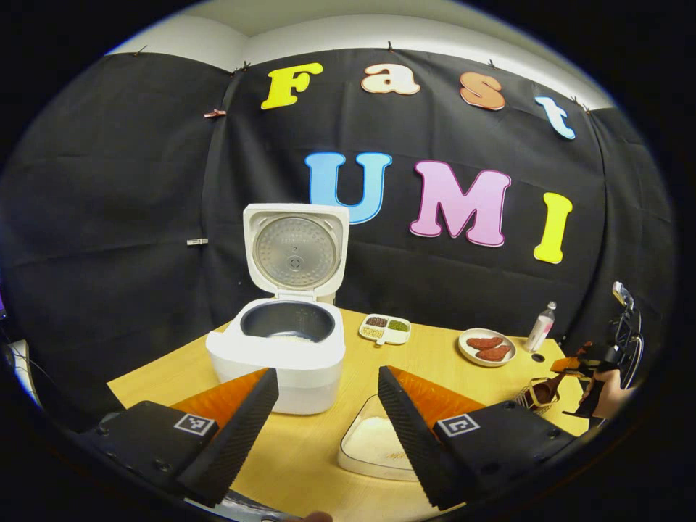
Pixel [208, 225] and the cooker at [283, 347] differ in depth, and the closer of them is the cooker at [283, 347].
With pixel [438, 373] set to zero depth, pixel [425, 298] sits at 29.3 cm.
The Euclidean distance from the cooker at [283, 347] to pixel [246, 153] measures 91.4 cm.
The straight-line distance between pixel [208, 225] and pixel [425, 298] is 98.7 cm.
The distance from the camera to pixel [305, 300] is 56.2 cm.
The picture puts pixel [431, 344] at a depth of 65.0 cm.
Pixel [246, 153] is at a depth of 82.8 cm.
